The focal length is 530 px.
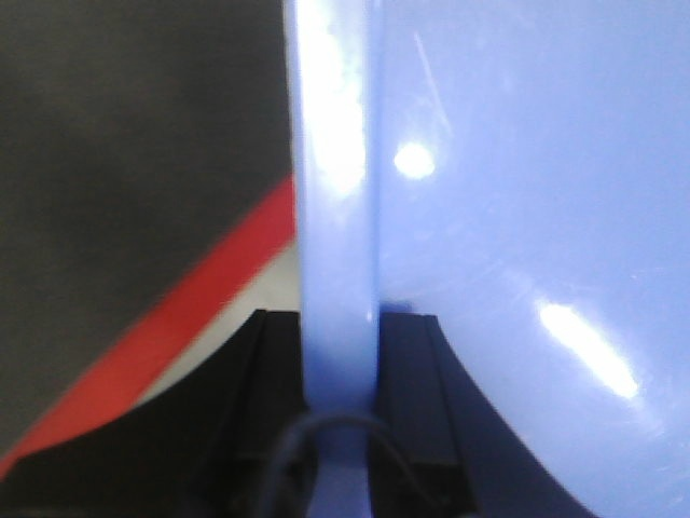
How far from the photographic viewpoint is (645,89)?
5.25 inches

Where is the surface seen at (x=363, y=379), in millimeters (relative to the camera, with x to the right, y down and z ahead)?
(5, 25, 91)

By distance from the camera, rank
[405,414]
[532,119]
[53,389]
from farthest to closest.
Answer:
1. [53,389]
2. [532,119]
3. [405,414]

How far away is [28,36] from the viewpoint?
30.2 centimetres

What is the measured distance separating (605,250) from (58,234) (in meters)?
0.277

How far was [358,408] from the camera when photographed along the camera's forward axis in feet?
0.297

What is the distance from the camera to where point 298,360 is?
96mm

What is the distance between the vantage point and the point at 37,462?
6.2cm

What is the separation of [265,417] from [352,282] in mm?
25

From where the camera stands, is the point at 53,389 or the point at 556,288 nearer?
the point at 556,288

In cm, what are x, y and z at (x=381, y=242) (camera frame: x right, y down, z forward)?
(1.2, 0.2, 13.5)

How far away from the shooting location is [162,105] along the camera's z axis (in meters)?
0.302

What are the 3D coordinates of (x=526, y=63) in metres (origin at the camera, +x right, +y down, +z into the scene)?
(0.048, -0.042, 0.132)

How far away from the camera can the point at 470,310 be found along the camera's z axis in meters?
0.146

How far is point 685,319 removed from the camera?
0.482 ft

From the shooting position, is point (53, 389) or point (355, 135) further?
point (53, 389)

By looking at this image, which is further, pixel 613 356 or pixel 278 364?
pixel 613 356

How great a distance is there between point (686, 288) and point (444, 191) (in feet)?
0.234

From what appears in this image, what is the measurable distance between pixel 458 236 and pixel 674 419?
0.084m

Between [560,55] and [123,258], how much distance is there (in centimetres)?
24.9

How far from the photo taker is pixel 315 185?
0.275 feet

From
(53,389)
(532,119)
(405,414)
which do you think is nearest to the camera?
(405,414)

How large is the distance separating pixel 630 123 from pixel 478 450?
0.102 m
